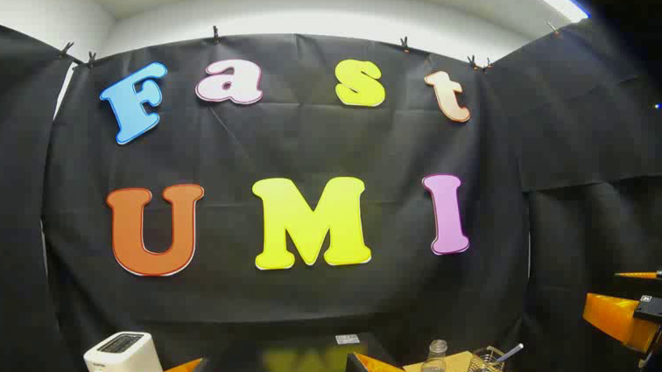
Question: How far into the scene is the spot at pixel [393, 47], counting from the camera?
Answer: Approximately 108 cm

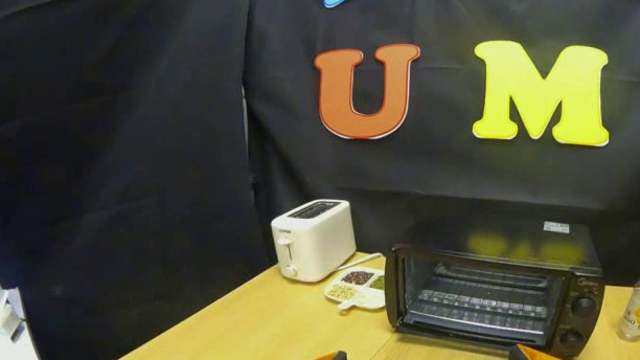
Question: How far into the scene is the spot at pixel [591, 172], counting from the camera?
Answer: Approximately 58 cm

